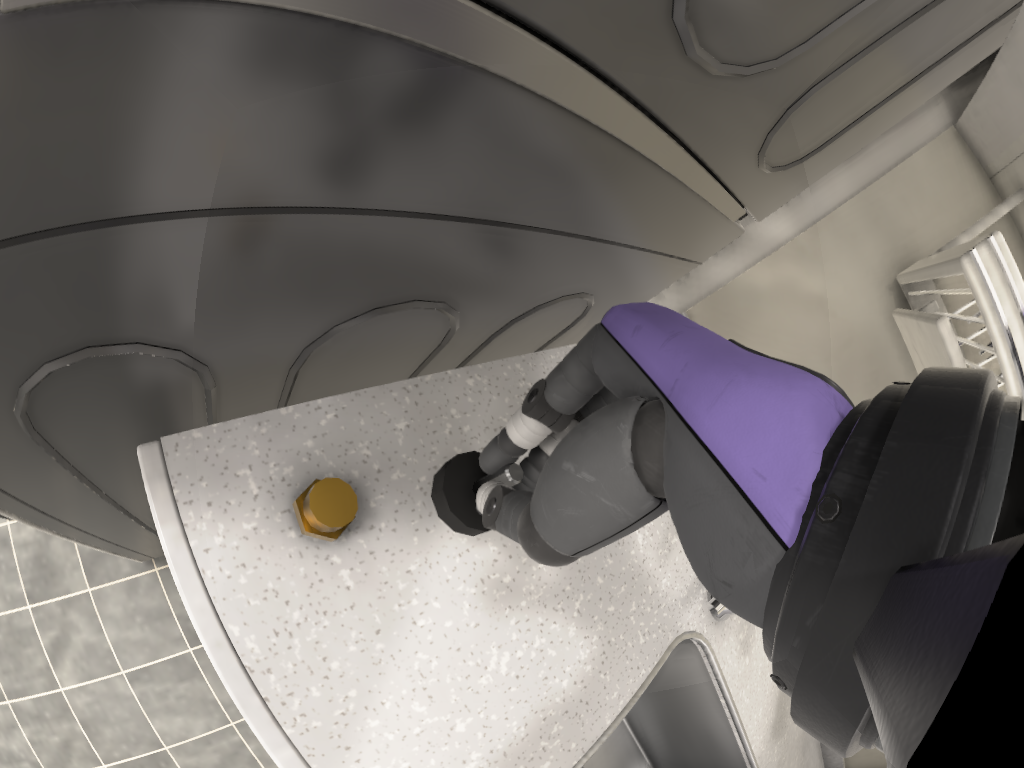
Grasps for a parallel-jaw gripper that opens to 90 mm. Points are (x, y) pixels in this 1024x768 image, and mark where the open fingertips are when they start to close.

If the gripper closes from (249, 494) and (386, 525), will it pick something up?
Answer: Yes

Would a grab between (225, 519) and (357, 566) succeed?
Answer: No

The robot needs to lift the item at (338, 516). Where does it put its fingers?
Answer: [[288, 473], [354, 550]]

